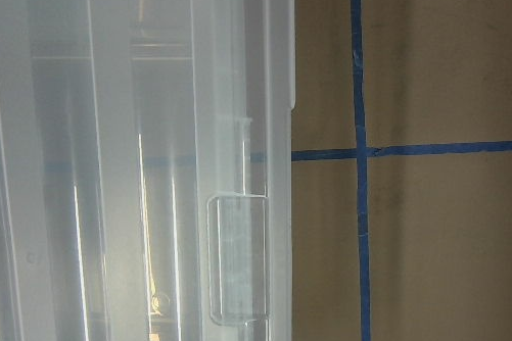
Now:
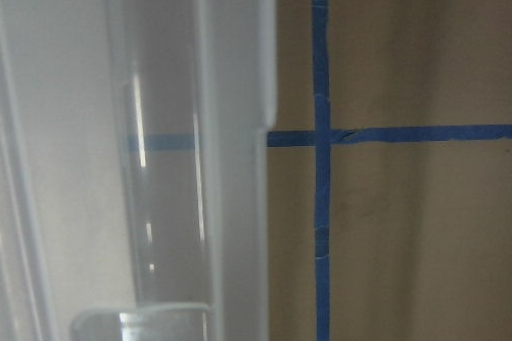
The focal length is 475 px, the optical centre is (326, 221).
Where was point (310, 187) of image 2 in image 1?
[353, 186]
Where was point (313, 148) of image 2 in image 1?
[355, 160]
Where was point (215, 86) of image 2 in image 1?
[294, 122]
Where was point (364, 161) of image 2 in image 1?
[389, 168]
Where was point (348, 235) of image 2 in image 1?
[380, 219]
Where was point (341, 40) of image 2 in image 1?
[372, 92]
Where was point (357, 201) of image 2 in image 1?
[385, 195]
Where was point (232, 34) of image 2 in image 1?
[305, 91]
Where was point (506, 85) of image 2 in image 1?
[480, 116]
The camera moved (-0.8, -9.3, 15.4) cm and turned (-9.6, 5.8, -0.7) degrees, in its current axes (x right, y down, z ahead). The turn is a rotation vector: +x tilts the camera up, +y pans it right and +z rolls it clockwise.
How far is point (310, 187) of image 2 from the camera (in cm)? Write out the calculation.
Match in image 1: (353, 186)
Lens distortion: small
Corrected for the turn = (353, 186) rotated by (9.6, -5.8, 0.7) degrees = (306, 104)
Parallax in y = 104 - 187 = -83 px
Pixels from centre = 104 - 221 = -117 px
Depth = (focal length · move down - pixels from centre · move ahead) / parallax = (475 · (-9.3) - (-117) · 15.4) / (-83) = (-4417.5 - (-1801.8)) / (-83) = -2615.7 / (-83) = 31.5 cm
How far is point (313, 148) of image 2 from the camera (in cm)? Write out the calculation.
Match in image 1: (355, 160)
Lens distortion: small
Corrected for the turn = (355, 160) rotated by (9.6, -5.8, 0.7) degrees = (308, 77)
Parallax in y = 77 - 148 = -71 px
Pixels from centre = 77 - 221 = -144 px
Depth = (focal length · move down - pixels from centre · move ahead) / parallax = (475 · (-9.3) - (-144) · 15.4) / (-71) = (-4417.5 - (-2217.6)) / (-71) = -2199.9 / (-71) = 31.0 cm
